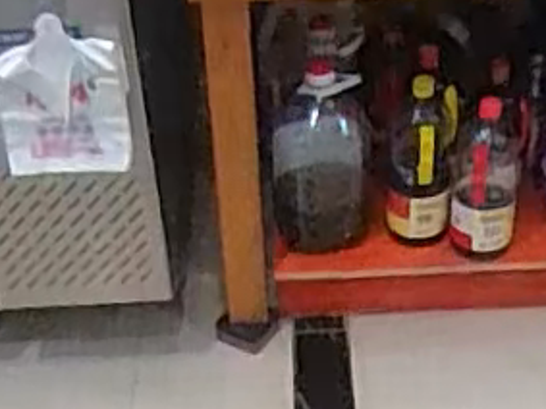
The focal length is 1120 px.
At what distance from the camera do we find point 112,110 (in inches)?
64.36

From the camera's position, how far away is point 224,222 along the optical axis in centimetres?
207.4

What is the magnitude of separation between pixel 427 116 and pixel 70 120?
2.014 ft

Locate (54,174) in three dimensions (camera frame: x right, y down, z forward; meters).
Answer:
(-0.331, -0.045, 1.715)

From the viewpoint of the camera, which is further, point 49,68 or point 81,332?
point 81,332

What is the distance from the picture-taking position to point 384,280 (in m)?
2.060

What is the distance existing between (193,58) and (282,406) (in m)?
0.625

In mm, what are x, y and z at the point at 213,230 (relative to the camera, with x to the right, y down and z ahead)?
(-105, 46, 1980)

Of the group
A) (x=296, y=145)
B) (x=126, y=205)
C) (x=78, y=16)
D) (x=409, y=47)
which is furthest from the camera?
(x=409, y=47)

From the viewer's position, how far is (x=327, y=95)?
6.261 feet

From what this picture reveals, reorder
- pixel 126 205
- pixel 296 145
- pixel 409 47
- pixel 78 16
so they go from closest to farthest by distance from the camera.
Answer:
pixel 78 16 → pixel 126 205 → pixel 296 145 → pixel 409 47

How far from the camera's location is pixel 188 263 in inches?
80.29

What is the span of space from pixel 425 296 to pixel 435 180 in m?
0.252

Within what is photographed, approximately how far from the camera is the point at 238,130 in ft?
6.431

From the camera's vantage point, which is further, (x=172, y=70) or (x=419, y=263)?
(x=419, y=263)

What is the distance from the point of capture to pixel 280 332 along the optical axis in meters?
2.046

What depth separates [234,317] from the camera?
6.997 ft

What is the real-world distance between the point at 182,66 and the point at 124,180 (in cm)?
20.4

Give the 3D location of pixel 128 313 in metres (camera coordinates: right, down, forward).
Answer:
(-0.270, 0.204, 2.099)

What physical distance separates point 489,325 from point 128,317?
66.5 centimetres

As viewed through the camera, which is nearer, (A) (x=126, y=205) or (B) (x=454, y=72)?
(A) (x=126, y=205)

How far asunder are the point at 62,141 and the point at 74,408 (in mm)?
534

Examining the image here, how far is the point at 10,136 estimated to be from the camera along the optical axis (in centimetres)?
166.0
